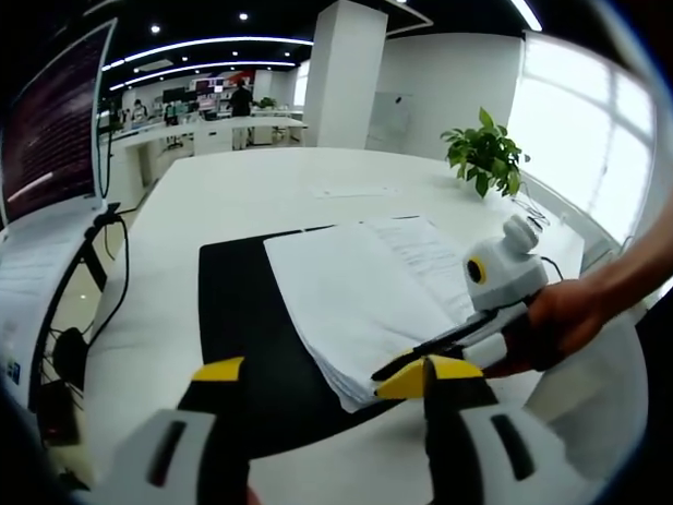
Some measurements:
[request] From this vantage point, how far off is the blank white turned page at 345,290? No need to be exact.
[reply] 30 cm
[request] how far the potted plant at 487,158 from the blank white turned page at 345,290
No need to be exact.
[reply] 83 cm
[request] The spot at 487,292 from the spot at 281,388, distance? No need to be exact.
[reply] 21 cm
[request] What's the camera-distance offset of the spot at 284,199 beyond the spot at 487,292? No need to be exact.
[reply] 34 cm
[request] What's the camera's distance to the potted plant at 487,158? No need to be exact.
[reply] 71 cm
